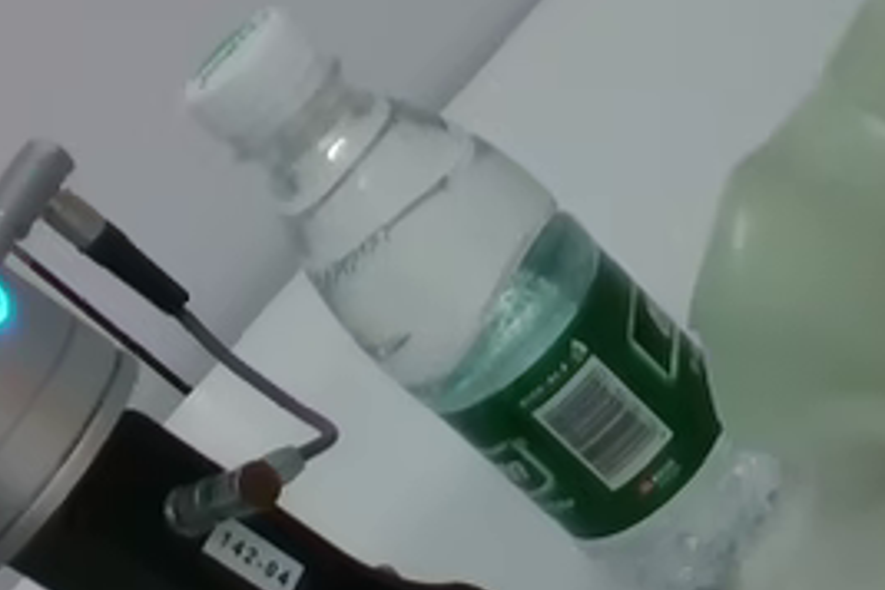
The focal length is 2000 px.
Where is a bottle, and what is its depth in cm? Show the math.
Position in the image: (449, 263)
Edges: (227, 41), (740, 554)
Span in pixels = √((740 − 227)² + (554 − 41)²) = 725 px
Real span ≈ 17.9 cm
Distance from the camera = focal length × real span / span in pixels = 2000 × 17.9 / 725 = 49.4 cm
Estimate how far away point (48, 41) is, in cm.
84.9
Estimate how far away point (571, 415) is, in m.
0.48
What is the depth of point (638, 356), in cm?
49.0
